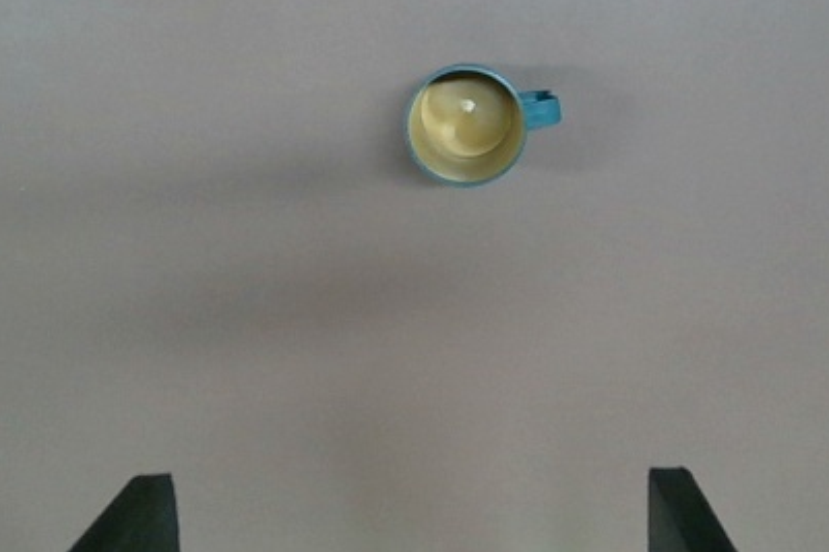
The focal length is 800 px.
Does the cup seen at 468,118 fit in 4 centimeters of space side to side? No
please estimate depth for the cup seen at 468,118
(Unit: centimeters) That's 60.5 centimeters.
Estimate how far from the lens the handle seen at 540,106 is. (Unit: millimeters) Somewhere near 592 millimeters.
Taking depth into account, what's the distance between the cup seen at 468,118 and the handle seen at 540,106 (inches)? Just about 2.2 inches.
